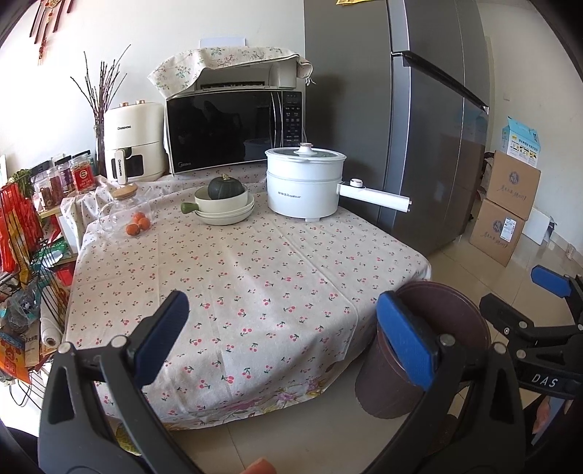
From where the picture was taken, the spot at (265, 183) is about 0.79m away.
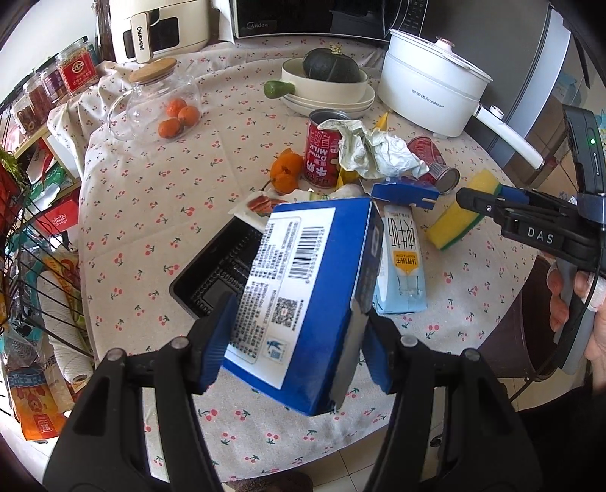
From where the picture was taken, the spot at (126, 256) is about 0.22m away.
